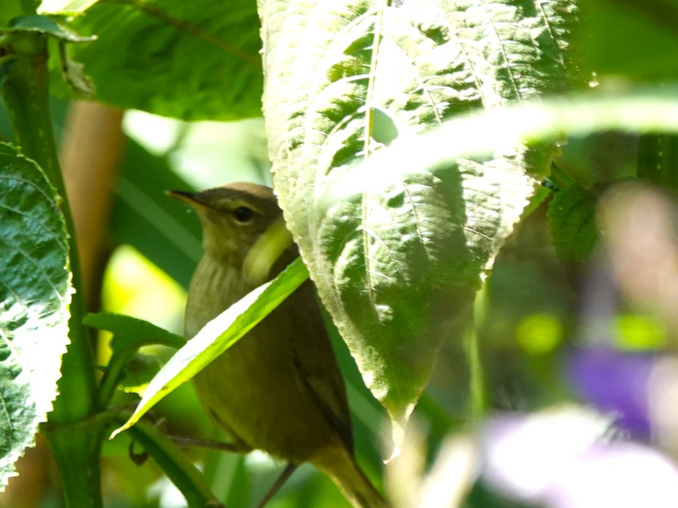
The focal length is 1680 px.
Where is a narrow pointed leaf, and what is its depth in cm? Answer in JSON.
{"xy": [219, 336], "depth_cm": 46.0}
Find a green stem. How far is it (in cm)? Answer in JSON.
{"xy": [69, 414], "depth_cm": 55.3}
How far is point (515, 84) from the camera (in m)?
0.433
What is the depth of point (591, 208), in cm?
48.0
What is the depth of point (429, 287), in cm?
42.1
